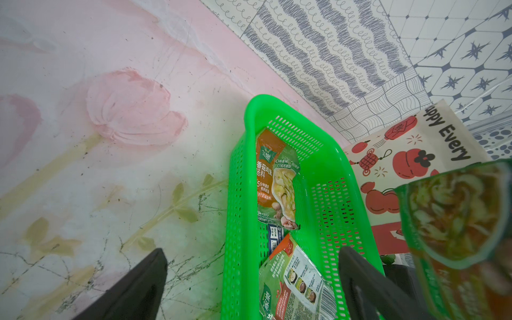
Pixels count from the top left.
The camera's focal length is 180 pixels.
Keeping the gripper fixed, which way in the image must the orange-green packet located at (274, 180) be moved to line up with it: left or right?
A) left
B) right
A
For the bag located at (402, 155) to reach the location of the orange-green packet located at (274, 180), what distances along the camera's left/right, up/down and forward/back are needed?
A) left by 23 cm, down by 4 cm and back by 1 cm
B) left by 23 cm, up by 4 cm and back by 1 cm
C) right by 23 cm, up by 4 cm and back by 1 cm
D) right by 23 cm, down by 4 cm and back by 1 cm
A
Relative to the printed packet located at (294, 279), is the bag located at (402, 155) on the left or the right in the image?
A) left
B) right
B
To head to the bag located at (402, 155), should the printed packet located at (294, 279) move down or up in the image?
A) down
B) up
B
